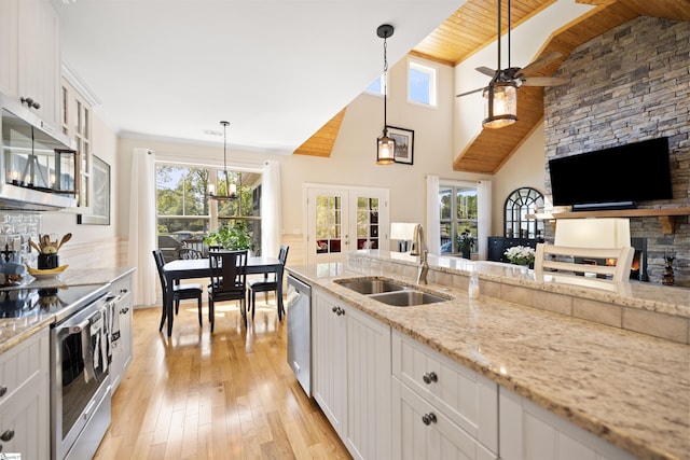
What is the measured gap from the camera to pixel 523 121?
6016mm

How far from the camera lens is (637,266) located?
4117mm

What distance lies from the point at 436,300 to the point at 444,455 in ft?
2.69

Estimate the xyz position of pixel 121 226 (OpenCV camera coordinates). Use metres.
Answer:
(-3.27, -0.05, 4.51)

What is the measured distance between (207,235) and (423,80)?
17.6 feet

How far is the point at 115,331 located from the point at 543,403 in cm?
234

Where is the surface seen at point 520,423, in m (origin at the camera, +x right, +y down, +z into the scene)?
(0.41, 0.45, 0.72)

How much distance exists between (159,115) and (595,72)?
239 inches

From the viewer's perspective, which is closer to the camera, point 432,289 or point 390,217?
point 432,289

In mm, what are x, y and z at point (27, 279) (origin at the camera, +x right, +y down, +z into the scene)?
(-2111, 330, 2051)

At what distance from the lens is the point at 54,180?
5.97 feet

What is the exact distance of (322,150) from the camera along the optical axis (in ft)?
17.9

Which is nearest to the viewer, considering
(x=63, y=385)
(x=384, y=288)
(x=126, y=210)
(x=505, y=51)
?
(x=63, y=385)

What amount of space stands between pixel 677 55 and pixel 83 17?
19.7ft

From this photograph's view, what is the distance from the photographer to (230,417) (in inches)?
77.8

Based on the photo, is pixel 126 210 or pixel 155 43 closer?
pixel 155 43

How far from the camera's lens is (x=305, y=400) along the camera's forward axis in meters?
2.17

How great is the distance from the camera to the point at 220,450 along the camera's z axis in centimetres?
169

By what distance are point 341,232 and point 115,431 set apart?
4329mm

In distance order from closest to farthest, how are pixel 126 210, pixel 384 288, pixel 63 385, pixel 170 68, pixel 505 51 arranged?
pixel 63 385, pixel 384 288, pixel 170 68, pixel 126 210, pixel 505 51

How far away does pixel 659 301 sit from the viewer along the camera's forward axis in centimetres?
99

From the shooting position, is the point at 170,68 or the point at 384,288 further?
the point at 170,68

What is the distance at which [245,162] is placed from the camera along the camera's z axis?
5.17 metres
